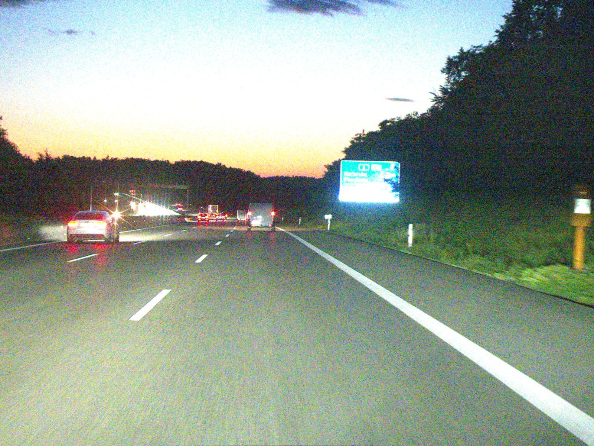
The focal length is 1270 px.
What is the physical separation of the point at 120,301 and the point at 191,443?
11964mm

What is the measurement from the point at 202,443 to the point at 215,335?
6804 mm

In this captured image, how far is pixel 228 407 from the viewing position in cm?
955

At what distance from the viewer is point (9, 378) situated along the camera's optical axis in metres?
11.1

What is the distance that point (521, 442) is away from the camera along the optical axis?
8230 mm

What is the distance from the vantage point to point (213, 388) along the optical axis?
34.8 ft

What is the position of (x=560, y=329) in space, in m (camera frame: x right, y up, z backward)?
(3.26, -1.32, -15.84)

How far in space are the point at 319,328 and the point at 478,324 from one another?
2289 millimetres

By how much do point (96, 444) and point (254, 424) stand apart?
1.37 metres

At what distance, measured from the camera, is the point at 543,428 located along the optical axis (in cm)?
878

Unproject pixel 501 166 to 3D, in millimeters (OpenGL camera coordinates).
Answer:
(9118, 2506, -57001)

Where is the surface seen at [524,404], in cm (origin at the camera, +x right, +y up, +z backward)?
(175, -139, -983)

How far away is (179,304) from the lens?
19.2 meters

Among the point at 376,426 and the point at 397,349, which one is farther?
the point at 397,349

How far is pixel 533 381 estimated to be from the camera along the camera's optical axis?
11.2 meters

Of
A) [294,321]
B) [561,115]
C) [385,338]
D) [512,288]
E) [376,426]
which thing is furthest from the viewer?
[561,115]

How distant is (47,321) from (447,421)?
832 centimetres

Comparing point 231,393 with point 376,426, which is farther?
point 231,393

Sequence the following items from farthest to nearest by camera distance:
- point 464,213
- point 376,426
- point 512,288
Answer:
point 464,213 > point 512,288 > point 376,426

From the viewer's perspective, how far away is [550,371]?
1191 cm

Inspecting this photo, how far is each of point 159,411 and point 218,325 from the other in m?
6.77

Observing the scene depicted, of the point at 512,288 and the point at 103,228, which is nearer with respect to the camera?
the point at 512,288

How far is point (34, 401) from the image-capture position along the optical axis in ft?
31.7
